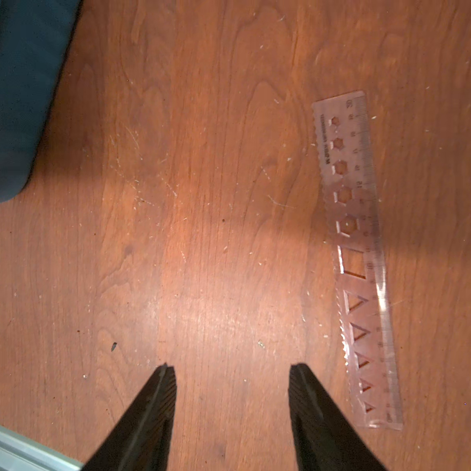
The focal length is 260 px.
L/R offset from the fingertips to the long stencil ruler at (342, 120): 2.6 inches to the right
vertical error from the gripper's centerline to the long stencil ruler at (342, 120), wrist view: 2.9 inches up
fingertips to the long stencil ruler at (342, 120) along approach axis: 4.7 inches
